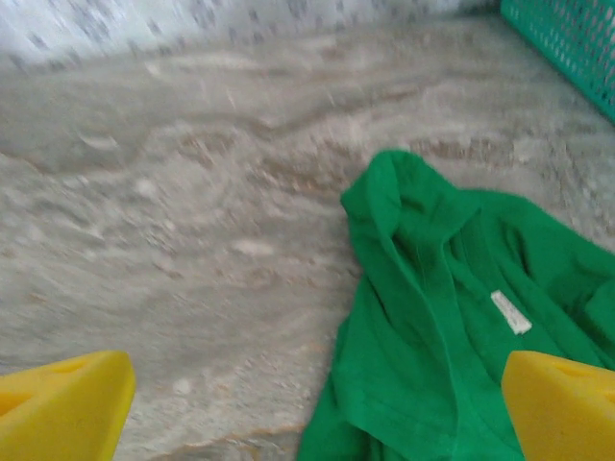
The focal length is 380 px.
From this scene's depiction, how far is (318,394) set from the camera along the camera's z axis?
25.4cm

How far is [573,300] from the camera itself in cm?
28.8

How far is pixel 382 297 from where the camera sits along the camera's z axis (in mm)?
259

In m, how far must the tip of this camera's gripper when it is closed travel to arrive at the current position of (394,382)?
0.154

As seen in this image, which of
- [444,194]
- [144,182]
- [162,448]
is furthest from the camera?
[144,182]

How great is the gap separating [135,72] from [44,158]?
0.443ft

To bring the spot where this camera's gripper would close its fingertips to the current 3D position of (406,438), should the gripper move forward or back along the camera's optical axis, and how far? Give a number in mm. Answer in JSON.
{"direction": "forward", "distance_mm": 120}

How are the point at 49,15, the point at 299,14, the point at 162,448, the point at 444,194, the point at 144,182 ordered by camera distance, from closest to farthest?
1. the point at 162,448
2. the point at 444,194
3. the point at 144,182
4. the point at 49,15
5. the point at 299,14

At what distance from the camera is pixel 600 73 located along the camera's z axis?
43.2cm

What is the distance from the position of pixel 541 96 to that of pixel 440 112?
14.6cm

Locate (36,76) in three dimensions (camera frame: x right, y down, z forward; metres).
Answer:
(-0.283, -0.158, 0.381)

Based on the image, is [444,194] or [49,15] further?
[49,15]

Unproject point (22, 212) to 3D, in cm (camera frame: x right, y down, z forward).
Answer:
(-23.2, -1.5, 29.9)

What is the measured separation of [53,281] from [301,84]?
304 millimetres

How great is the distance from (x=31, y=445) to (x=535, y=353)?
0.332 ft

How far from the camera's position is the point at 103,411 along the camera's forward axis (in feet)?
0.271

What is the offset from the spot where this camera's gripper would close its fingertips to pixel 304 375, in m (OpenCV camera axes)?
(-0.007, 0.064, 0.167)

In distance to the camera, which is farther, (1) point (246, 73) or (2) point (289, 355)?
(1) point (246, 73)

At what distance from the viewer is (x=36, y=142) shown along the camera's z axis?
33.6 cm

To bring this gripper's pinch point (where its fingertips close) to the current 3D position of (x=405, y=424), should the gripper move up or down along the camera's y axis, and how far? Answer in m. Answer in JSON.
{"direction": "down", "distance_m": 0.077}

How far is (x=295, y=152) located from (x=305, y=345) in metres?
0.184

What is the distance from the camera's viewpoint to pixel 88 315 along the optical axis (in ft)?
0.867

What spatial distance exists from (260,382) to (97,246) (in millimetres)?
165

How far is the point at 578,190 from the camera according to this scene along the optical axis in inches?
15.05

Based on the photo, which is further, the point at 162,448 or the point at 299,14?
the point at 299,14

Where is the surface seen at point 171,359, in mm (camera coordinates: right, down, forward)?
(-96, 88, 256)

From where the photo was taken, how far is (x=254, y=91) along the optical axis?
15.88 inches
